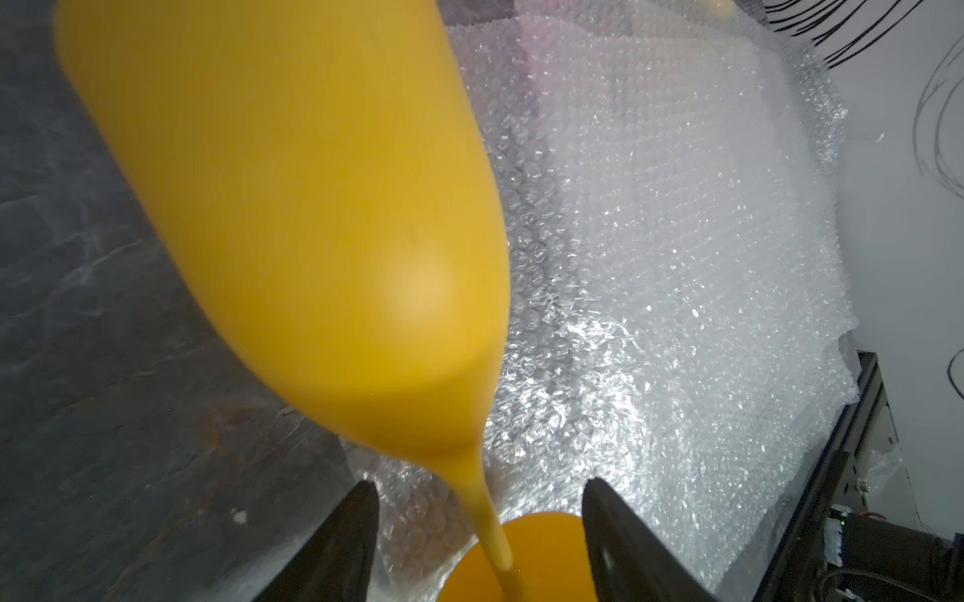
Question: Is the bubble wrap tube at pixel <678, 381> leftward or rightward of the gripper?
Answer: Right.

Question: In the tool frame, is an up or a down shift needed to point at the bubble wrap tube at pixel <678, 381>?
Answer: Down.

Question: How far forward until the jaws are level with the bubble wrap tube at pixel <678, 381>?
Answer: About 11.2 cm.

